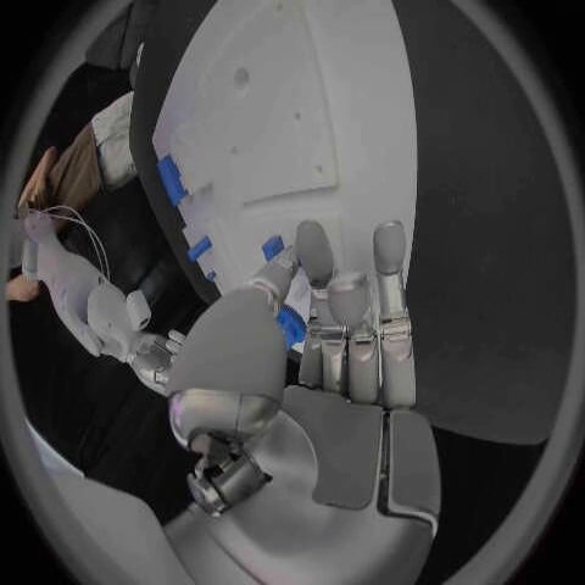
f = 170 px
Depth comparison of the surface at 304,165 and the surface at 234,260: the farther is the surface at 234,260.
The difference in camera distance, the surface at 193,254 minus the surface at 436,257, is 11.8 cm.
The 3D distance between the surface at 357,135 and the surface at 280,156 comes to 5.6 cm.
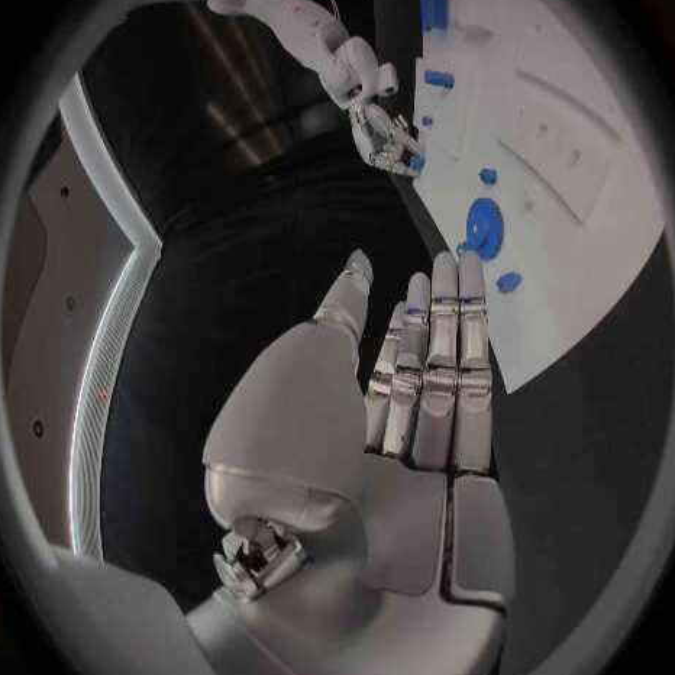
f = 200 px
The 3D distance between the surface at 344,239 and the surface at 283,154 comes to 87.2 cm.
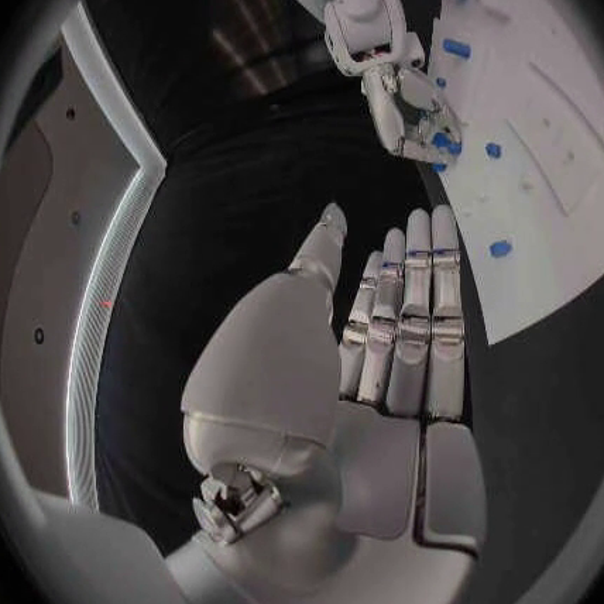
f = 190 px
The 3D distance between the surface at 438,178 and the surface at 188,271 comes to 104.0 cm.
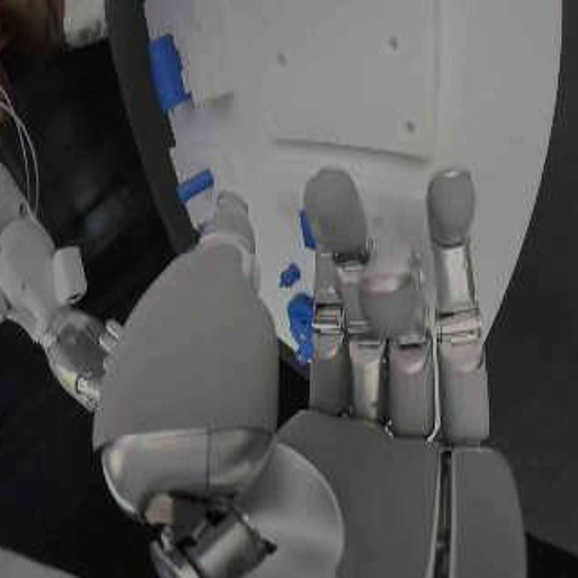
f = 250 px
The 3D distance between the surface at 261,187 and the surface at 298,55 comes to 9.9 cm.
